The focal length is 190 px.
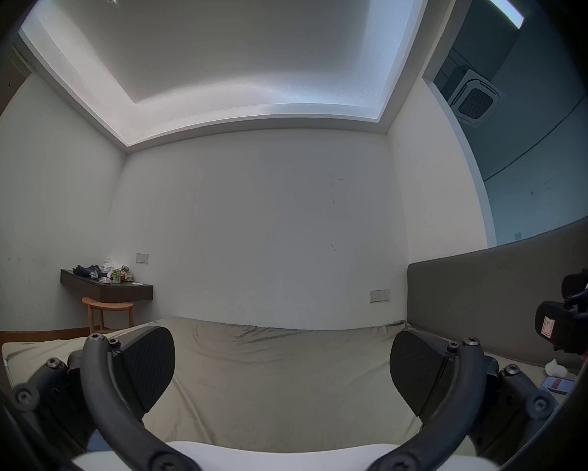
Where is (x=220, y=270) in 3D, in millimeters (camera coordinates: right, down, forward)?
(-598, 290, 1477)

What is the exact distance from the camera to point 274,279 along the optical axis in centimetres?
146.3

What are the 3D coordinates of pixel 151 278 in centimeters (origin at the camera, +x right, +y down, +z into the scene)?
(-135.7, 41.3, 145.8)

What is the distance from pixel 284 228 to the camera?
155.0 cm

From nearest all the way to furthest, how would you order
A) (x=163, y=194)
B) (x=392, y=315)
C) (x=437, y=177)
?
(x=437, y=177) → (x=392, y=315) → (x=163, y=194)

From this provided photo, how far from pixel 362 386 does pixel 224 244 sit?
1382 mm

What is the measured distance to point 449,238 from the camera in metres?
0.976

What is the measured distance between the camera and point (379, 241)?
1.517m

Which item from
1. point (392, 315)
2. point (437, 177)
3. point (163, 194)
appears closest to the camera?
point (437, 177)

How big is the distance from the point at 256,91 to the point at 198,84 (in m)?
0.633

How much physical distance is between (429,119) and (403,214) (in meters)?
0.860

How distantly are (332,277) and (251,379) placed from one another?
3.282ft

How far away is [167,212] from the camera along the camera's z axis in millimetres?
1594

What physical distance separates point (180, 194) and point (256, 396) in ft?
5.844

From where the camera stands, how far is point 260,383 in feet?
1.919

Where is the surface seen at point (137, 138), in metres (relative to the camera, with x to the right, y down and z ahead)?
(-2.062, -1.307, 1.750)

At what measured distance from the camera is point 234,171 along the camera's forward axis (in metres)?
1.672

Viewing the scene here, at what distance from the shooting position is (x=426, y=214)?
1.230 m

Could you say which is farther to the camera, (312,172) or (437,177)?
(312,172)

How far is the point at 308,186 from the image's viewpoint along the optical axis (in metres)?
1.628

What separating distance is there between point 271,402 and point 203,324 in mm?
1070

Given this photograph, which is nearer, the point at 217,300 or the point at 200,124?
the point at 217,300
